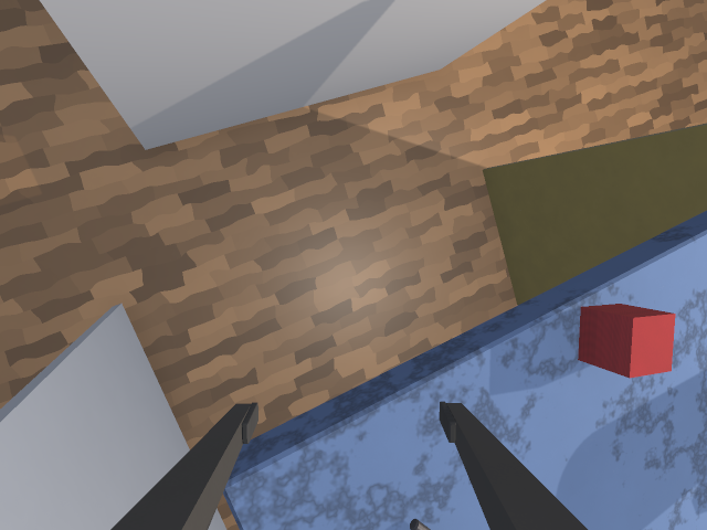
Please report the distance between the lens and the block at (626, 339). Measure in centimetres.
23.5
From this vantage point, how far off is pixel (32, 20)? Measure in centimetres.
85.1
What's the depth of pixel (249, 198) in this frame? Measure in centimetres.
102.5
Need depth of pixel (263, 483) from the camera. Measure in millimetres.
203
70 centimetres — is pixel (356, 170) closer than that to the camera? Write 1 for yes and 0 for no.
0
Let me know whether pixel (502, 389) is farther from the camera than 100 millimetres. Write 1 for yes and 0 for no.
1
